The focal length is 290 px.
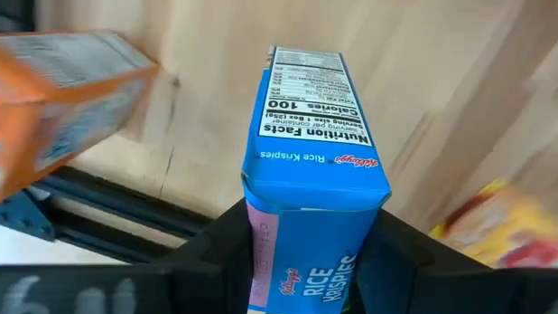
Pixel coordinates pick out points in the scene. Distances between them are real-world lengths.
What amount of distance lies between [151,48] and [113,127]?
68 mm

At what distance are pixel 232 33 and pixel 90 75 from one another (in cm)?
10.5

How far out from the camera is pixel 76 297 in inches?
1.38

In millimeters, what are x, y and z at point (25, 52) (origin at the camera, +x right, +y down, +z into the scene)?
(-119, -49, 136)

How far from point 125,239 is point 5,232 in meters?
0.133

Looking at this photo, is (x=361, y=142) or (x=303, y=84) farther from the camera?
(x=303, y=84)

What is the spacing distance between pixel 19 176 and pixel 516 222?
32.7 centimetres

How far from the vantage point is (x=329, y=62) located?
133 mm

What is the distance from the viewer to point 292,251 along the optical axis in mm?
83

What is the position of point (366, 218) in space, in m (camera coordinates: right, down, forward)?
(0.023, 0.016, 0.076)

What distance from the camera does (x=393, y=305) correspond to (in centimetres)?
7.0

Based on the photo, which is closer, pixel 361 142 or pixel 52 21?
pixel 361 142

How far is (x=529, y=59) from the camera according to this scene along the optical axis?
0.218m

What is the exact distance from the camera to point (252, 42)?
8.78 inches

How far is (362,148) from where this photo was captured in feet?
0.275

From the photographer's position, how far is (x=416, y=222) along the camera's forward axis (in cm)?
27.6

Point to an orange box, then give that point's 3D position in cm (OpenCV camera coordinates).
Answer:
[60,92], at (-10.2, -3.0, 13.5)

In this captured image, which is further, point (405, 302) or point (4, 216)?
point (4, 216)
